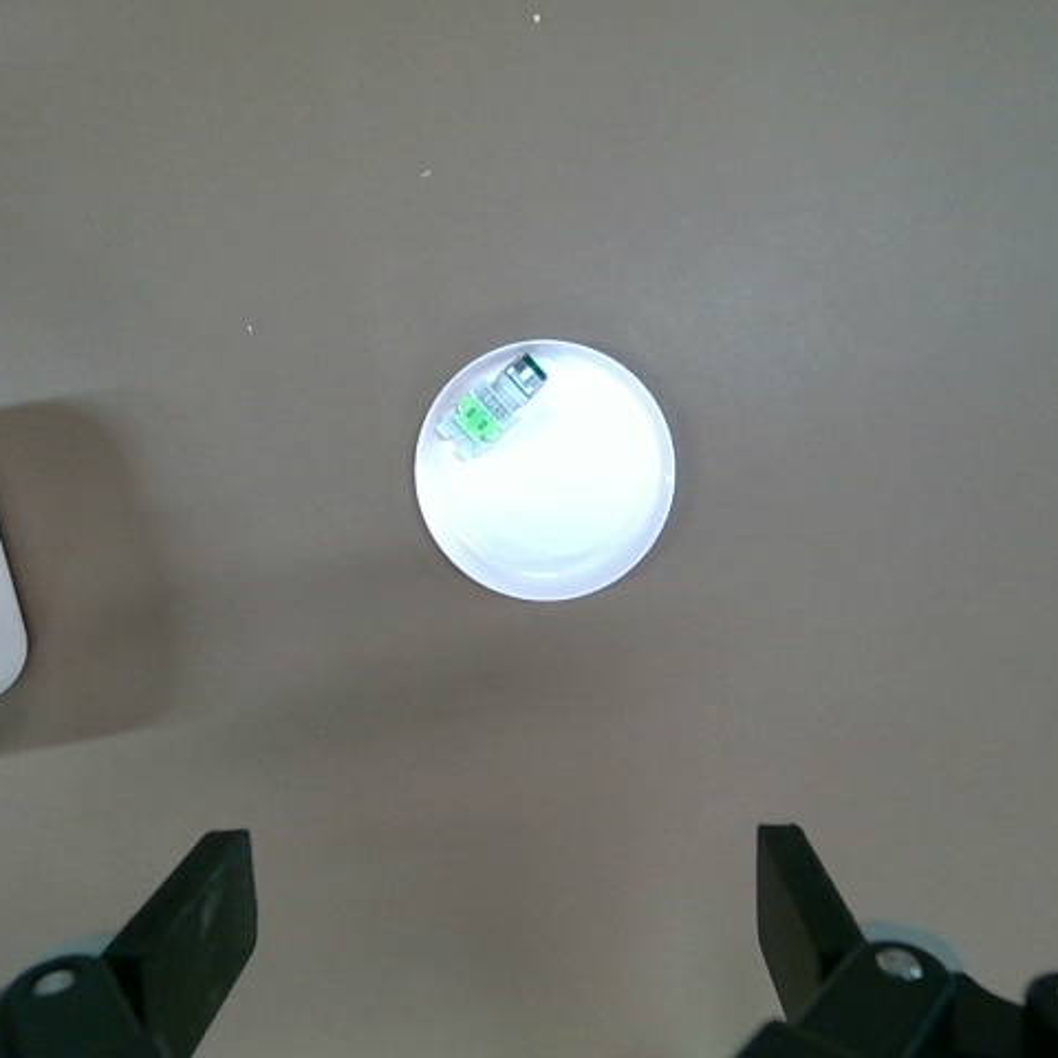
Query: where is the plate at pixel (549,516) relative to the small green-and-silver component at pixel (486,408) in camera left/right, up/down, forward/back terms? Use centimetres.
Result: 4.4 right, 7.4 down and 3.3 forward
Query: Quick one: the plate at pixel (549,516) wider than 11 centimeters? (yes/no)
Result: yes
